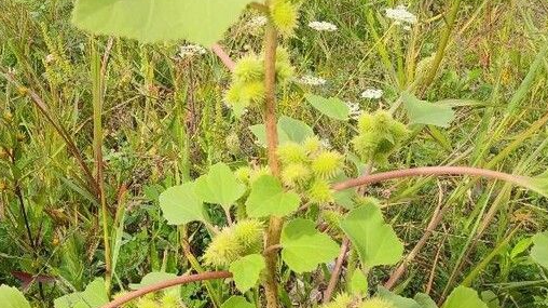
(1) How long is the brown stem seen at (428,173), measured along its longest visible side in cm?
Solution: about 12.3 cm
